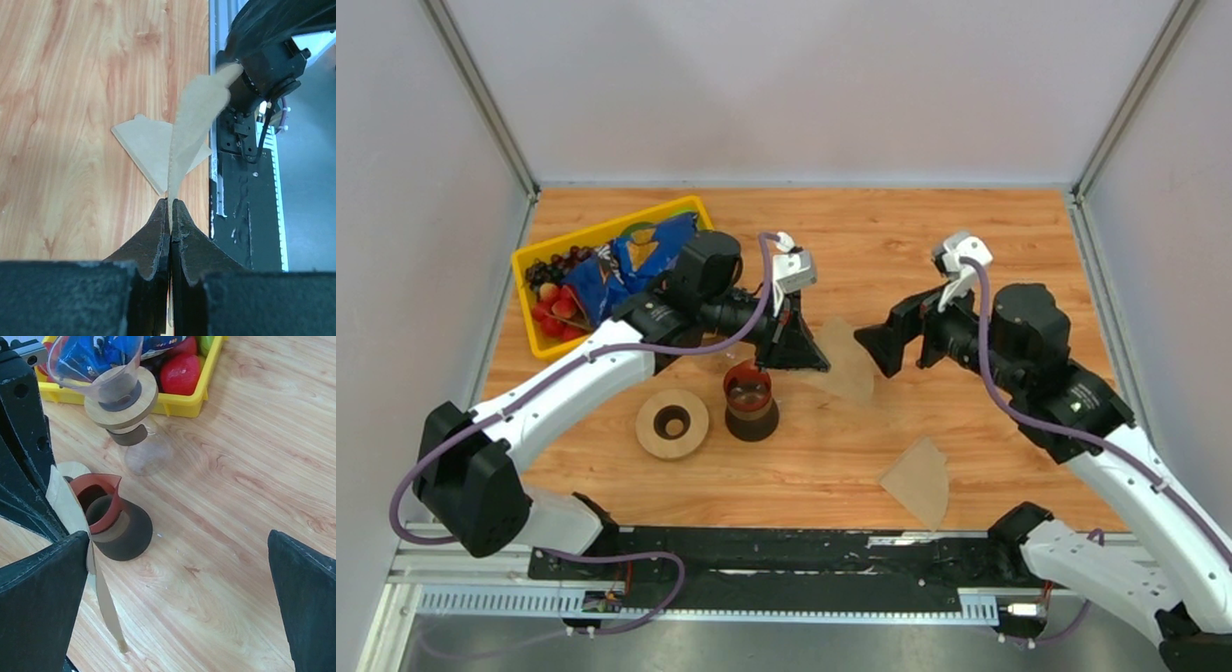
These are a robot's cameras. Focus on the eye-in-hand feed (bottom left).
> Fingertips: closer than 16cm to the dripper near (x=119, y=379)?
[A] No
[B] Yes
A
